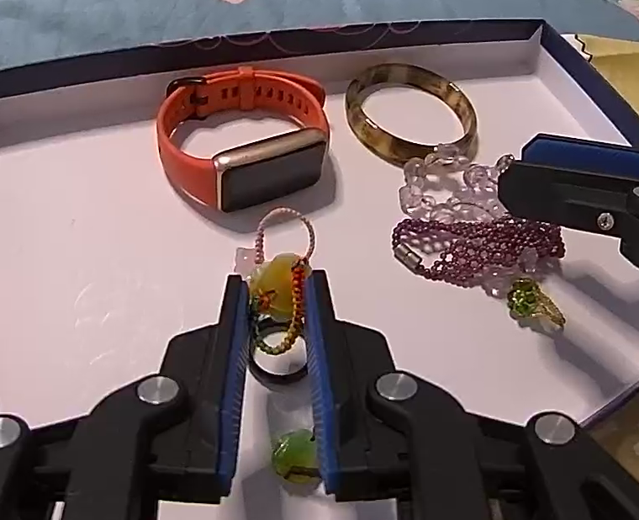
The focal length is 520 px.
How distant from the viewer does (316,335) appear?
0.102m

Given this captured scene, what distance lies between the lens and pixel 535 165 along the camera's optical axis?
0.491 ft

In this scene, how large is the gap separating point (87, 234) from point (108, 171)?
0.030m

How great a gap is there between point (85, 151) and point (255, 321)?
11.1 centimetres

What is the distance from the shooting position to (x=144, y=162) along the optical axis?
19.1cm

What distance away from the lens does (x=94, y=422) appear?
74mm

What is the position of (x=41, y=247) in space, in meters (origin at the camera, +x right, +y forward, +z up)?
(-0.096, 0.163, 0.001)

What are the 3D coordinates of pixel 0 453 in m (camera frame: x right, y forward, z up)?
(-0.046, 0.064, -0.032)

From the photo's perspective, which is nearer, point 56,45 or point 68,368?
point 68,368

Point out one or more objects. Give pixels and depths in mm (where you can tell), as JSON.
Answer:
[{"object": "white tray", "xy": [66, 220], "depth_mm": 171}, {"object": "green stone ring", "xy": [298, 456]}, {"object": "black ring", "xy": [277, 363]}, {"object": "yellow-green charm", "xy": [274, 283], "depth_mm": 131}, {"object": "amber bangle", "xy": [409, 116]}, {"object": "orange watch", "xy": [243, 137]}]

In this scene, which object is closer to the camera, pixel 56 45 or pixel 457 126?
pixel 457 126

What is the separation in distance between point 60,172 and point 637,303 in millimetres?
245

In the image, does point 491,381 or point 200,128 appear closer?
point 491,381

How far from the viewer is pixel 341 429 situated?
0.269 ft

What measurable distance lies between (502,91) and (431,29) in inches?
2.19

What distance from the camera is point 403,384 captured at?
0.285ft

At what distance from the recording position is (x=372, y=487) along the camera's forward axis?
75mm

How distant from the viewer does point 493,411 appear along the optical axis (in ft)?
0.528
